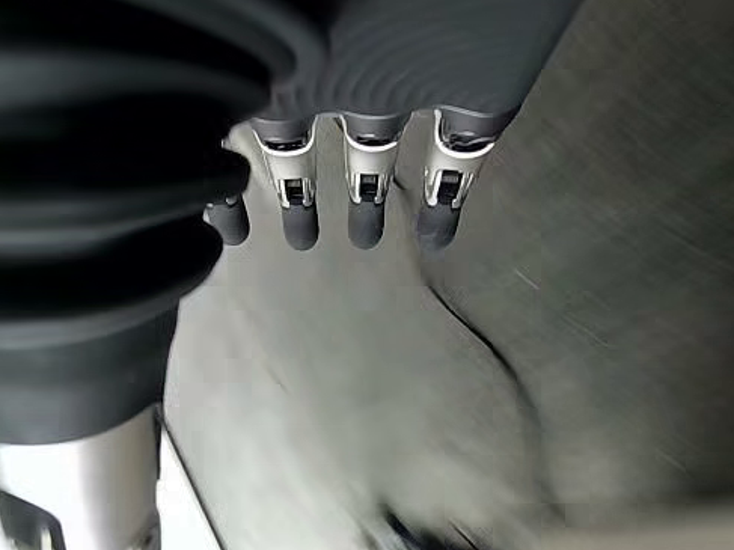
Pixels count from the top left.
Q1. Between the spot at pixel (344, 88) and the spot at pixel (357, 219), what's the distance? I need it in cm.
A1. 16.9 cm

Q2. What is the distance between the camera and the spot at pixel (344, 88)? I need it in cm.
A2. 7.8 cm

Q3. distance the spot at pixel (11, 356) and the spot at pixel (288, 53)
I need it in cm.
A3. 5.3 cm

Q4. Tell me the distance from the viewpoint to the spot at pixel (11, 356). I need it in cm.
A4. 5.6 cm

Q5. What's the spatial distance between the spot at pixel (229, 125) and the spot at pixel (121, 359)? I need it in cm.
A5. 3.6 cm

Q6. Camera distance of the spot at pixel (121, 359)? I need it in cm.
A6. 6.4 cm

